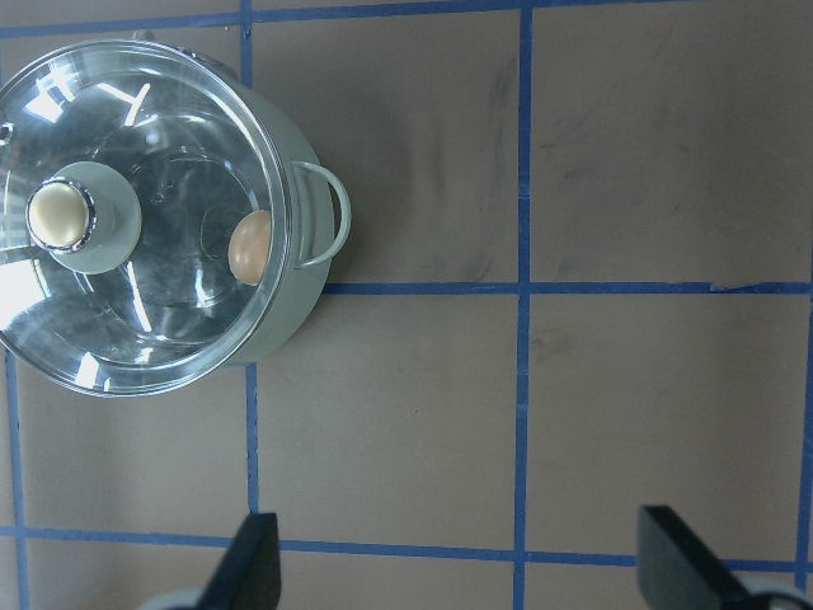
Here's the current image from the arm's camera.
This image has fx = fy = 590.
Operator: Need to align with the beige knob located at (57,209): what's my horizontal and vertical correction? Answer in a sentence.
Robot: That's 21.6 centimetres left and 9.7 centimetres up.
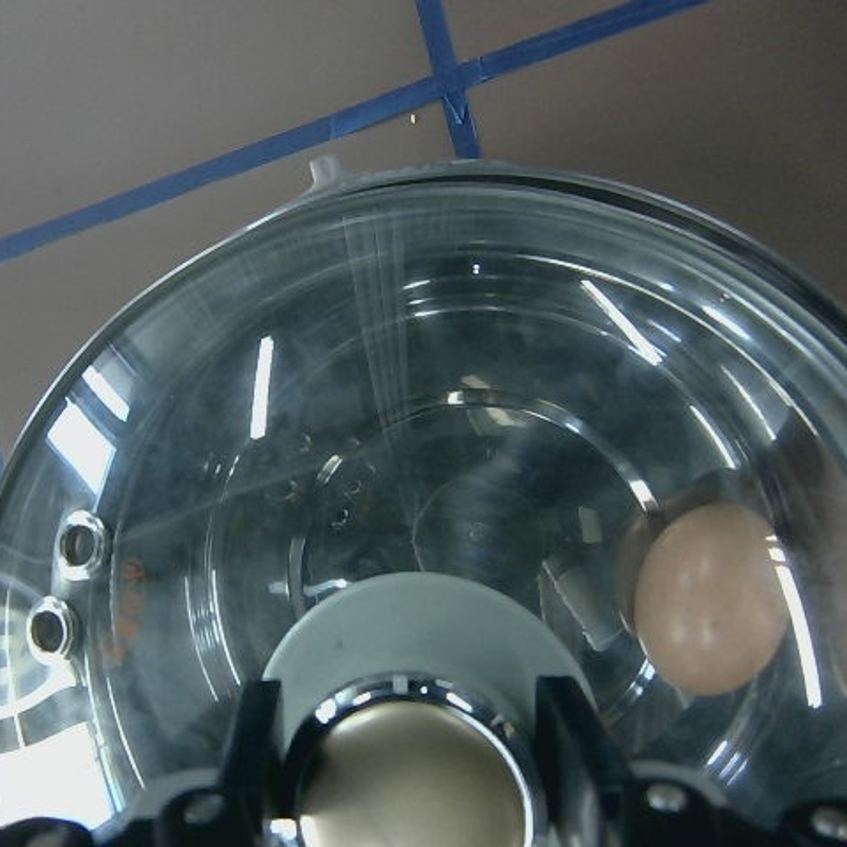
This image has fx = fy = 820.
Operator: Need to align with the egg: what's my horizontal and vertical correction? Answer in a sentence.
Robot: That's 9.2 centimetres right and 0.1 centimetres up.
